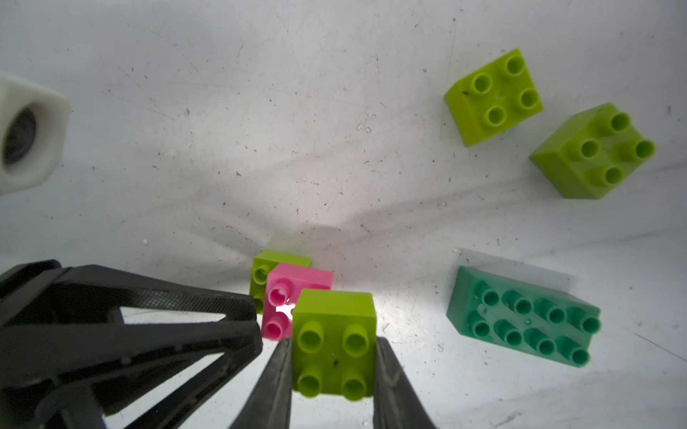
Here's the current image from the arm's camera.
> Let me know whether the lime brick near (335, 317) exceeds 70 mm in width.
Nope
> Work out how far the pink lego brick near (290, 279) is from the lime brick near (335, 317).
About 37 mm
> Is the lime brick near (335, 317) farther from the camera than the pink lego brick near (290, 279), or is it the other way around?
The pink lego brick
